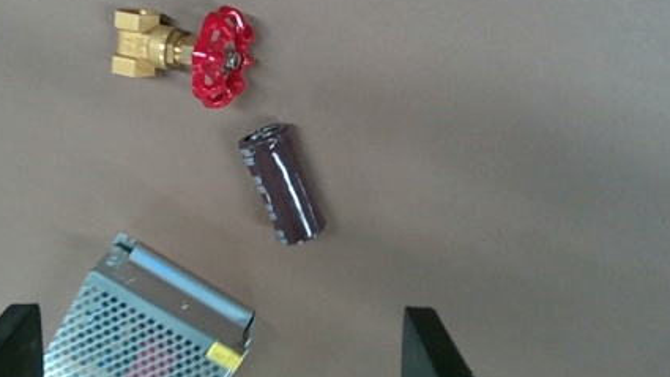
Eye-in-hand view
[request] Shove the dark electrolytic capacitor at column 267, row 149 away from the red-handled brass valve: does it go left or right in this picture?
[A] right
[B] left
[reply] [A]
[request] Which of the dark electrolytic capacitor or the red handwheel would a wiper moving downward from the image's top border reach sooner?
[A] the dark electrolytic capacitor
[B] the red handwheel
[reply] [B]
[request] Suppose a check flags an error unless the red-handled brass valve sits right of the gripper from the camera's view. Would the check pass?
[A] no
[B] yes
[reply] [A]
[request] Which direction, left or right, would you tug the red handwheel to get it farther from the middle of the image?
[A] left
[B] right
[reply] [A]
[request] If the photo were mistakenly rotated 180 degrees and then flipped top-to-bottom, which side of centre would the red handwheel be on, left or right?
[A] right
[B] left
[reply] [A]
